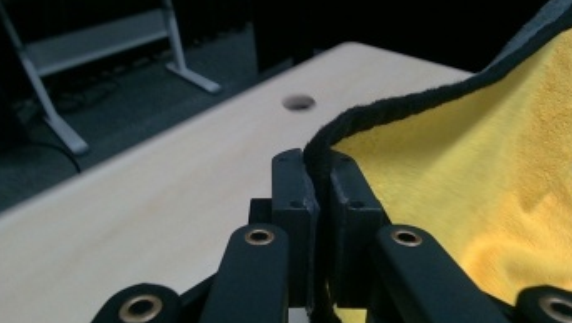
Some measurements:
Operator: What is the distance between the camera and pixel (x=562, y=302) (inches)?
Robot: 2.2 inches.
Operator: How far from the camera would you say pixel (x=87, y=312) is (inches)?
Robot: 11.5 inches or so.
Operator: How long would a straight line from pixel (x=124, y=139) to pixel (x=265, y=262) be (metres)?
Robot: Roughly 1.859 metres.
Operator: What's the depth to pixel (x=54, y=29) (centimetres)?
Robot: Close to 185.9 centimetres.
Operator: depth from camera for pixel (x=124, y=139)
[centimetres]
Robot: The camera is 174.5 centimetres from pixel (x=124, y=139).
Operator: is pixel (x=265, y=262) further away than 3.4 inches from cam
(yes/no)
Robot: No
